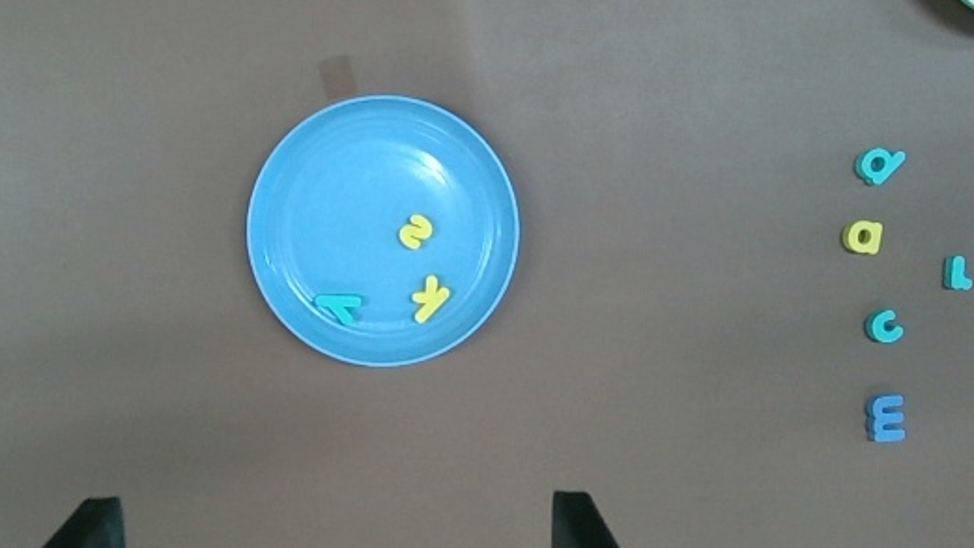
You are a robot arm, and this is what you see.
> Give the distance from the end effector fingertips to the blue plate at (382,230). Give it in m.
0.385m.
